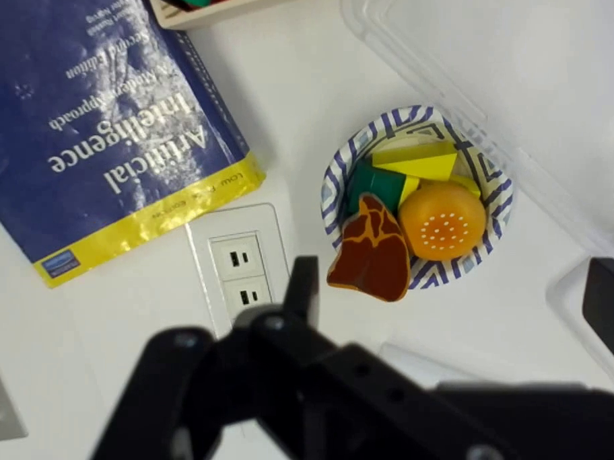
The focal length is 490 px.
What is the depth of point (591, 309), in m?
0.156
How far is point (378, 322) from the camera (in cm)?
45.6
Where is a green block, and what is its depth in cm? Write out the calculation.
Position in the image: (370, 179)
Edges: (346, 185), (400, 199)
Size in pixels = √((400 − 346)² + (199 − 185)²) = 56 px
Real size ≈ 4.3 cm
Distance from the camera = focal length × real size ÷ size in pixels = 490 × 4.3 ÷ 56 = 37.6 cm
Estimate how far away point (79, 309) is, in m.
0.435
